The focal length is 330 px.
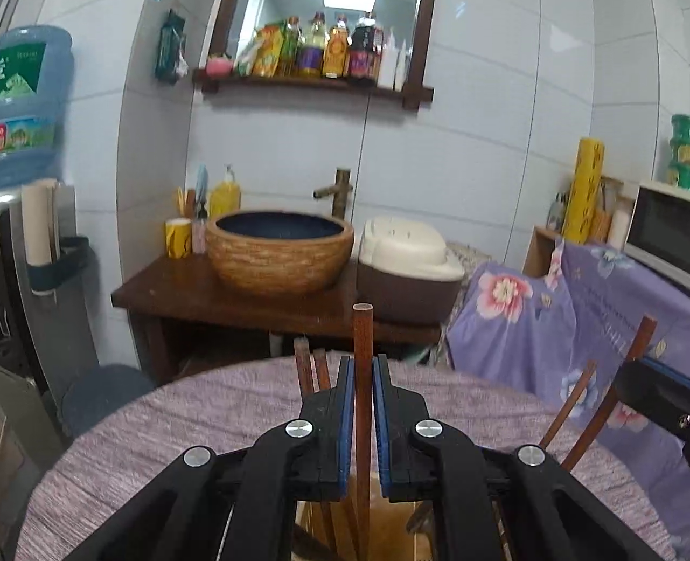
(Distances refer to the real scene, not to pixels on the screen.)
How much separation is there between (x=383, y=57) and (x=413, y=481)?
3.402 feet

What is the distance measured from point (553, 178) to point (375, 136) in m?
0.697

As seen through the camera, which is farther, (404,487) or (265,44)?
(265,44)

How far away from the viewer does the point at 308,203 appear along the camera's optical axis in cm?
106.1

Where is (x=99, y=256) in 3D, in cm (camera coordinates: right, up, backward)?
(-64.0, 6.1, -68.6)

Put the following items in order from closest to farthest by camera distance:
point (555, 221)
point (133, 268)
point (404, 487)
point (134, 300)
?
point (404, 487) < point (134, 300) < point (133, 268) < point (555, 221)

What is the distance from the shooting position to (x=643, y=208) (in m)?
0.644

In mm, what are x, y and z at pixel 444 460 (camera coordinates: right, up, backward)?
(22, -40, -64)

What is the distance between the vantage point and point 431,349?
727 millimetres

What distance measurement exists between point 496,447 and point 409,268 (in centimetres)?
36.1

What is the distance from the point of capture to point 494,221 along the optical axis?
109.5 cm

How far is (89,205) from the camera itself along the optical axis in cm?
63.7

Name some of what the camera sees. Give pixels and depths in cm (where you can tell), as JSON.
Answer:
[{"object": "brown chopstick", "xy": [362, 334], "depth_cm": 11.9}, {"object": "woven basin", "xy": [280, 251], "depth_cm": 67.0}, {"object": "rice cooker", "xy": [406, 270], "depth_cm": 62.4}, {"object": "microwave", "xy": [687, 237]}, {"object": "water dispenser", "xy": [13, 146]}]

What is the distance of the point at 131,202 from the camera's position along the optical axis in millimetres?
712

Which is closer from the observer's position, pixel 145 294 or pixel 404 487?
pixel 404 487

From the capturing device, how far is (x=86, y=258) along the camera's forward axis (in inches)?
24.90

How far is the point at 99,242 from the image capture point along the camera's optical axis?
0.674 meters

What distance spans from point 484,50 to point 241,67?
805mm
